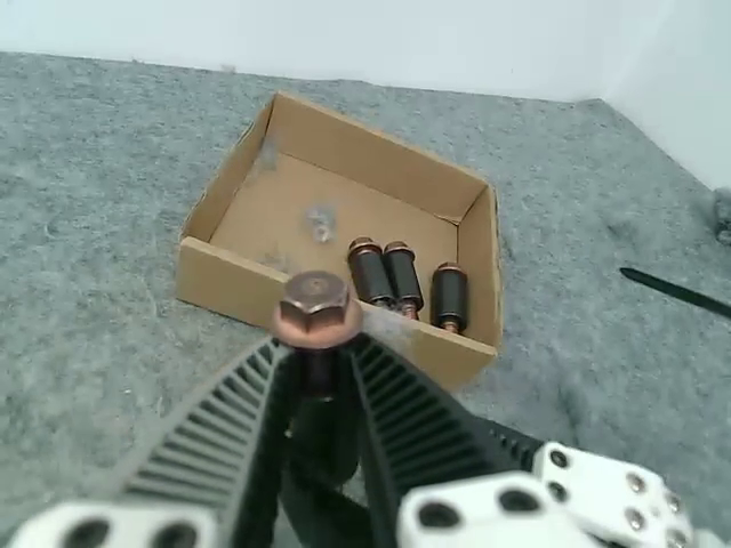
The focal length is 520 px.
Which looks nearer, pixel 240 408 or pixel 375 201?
pixel 240 408

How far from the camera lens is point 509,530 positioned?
2.72 inches

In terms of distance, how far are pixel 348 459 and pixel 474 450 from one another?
0.06m

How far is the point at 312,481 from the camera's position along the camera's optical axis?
13.6cm

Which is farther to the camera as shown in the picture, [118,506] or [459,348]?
[459,348]

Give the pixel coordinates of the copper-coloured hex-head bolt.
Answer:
(314, 307)

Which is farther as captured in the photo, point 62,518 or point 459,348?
point 459,348

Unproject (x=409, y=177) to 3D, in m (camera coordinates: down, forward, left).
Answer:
(-0.081, 0.444, -0.046)

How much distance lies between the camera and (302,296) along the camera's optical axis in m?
0.12

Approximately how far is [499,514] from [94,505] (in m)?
0.06

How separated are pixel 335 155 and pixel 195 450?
375 millimetres

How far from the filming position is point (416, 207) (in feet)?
1.53

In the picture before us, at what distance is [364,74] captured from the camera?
601 millimetres

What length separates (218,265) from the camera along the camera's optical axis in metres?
0.29

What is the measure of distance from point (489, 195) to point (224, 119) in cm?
24.3

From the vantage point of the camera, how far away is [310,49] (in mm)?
548

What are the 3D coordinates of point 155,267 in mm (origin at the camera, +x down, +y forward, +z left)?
(-3, 333, 128)

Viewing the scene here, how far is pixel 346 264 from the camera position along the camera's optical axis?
15.27 inches
